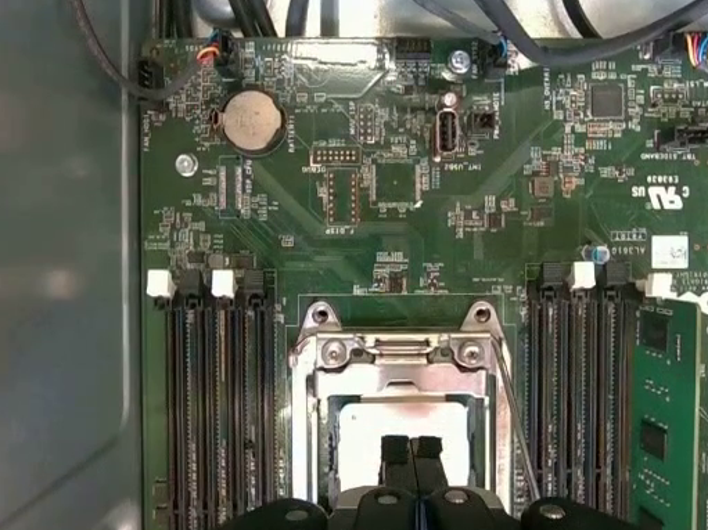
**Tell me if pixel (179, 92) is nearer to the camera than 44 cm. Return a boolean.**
True

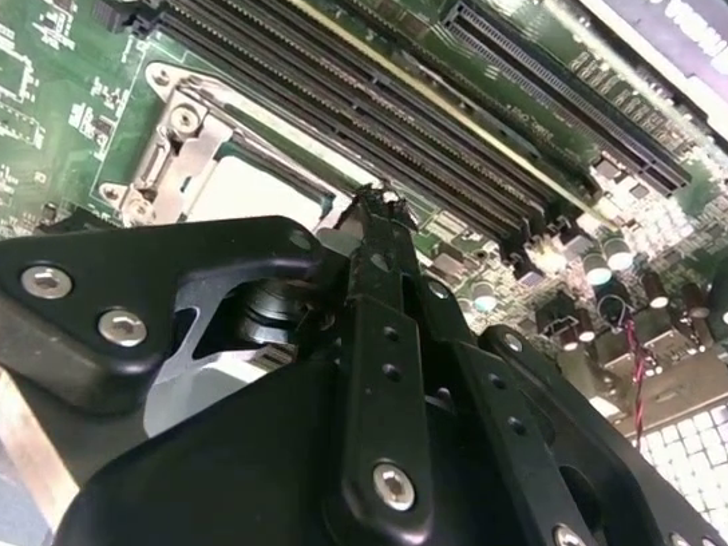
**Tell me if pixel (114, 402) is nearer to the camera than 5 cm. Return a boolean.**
False

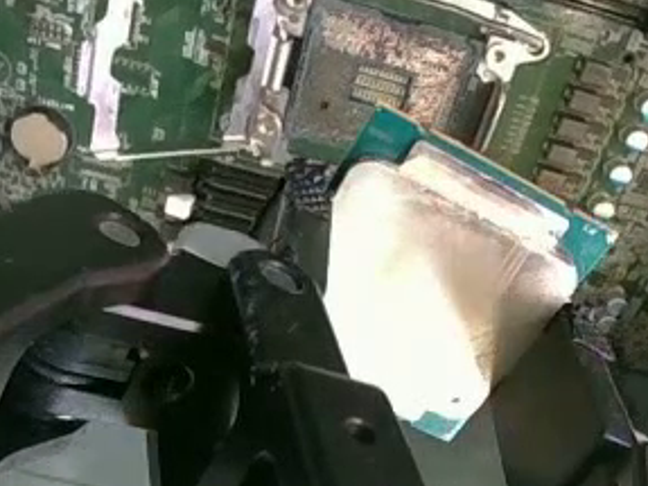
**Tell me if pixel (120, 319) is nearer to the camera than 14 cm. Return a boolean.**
True

